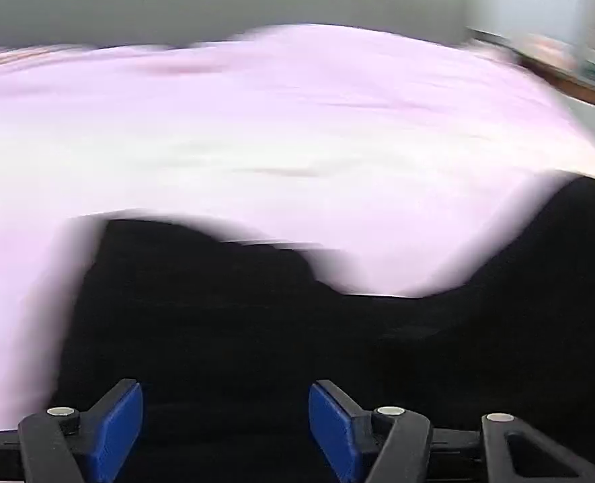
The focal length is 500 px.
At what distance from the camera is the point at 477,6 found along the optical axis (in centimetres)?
131.4

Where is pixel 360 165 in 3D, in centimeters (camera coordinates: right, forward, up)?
(7.8, 60.3, 9.3)

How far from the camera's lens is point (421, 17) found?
1.24 metres

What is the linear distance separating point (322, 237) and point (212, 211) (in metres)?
0.10

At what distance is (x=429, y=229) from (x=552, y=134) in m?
0.54

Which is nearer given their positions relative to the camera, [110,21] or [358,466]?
[358,466]

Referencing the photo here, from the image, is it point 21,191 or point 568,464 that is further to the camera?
point 21,191

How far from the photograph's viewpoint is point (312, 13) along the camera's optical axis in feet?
3.63

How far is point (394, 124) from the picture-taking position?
754mm

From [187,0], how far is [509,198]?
0.79 m

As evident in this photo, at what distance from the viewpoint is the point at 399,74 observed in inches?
35.00

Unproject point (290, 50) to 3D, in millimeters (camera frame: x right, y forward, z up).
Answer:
(-6, 876, 353)

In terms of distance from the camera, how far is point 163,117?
595 millimetres

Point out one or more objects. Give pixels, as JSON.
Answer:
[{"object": "black pants", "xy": [357, 346]}]

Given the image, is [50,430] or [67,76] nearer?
[50,430]

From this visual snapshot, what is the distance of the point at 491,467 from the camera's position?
0.08 metres

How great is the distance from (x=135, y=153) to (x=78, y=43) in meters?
0.59

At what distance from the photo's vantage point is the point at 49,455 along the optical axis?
7.3cm
